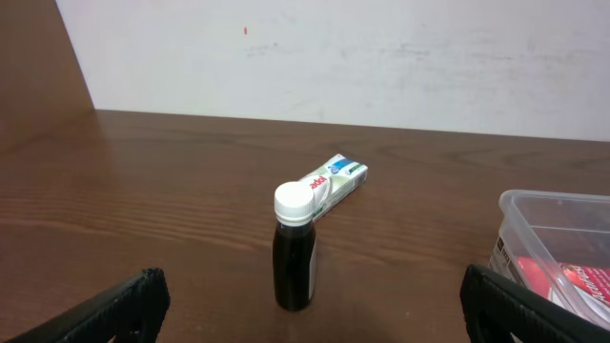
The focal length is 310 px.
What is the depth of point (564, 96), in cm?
53.4
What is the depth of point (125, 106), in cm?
66.1
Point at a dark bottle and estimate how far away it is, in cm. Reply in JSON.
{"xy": [295, 232], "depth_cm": 23.4}
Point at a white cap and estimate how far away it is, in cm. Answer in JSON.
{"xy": [295, 203], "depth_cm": 22.6}
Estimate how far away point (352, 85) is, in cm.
57.4
